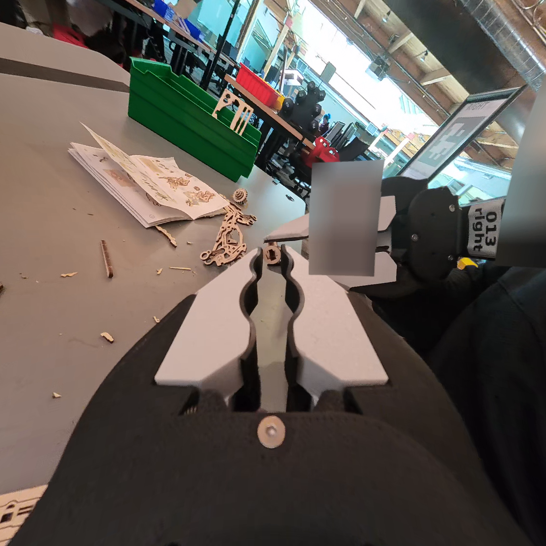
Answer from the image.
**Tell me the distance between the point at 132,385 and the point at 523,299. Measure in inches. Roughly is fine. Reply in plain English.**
Straight-line distance, the point at 132,385 to the point at 523,299: 13 inches.

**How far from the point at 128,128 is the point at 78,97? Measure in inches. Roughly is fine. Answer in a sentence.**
The real-world distance between the point at 78,97 and the point at 128,128 is approximately 4 inches.

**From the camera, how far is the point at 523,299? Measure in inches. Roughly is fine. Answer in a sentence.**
Seen from the camera, the point at 523,299 lies at a depth of 9 inches.

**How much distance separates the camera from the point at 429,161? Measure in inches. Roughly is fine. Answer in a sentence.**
The distance from the camera to the point at 429,161 is 29 inches.

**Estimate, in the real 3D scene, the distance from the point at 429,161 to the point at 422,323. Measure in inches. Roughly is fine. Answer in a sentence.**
The actual distance between the point at 429,161 and the point at 422,323 is close to 27 inches.

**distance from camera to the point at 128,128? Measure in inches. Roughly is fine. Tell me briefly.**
The depth of the point at 128,128 is 18 inches.

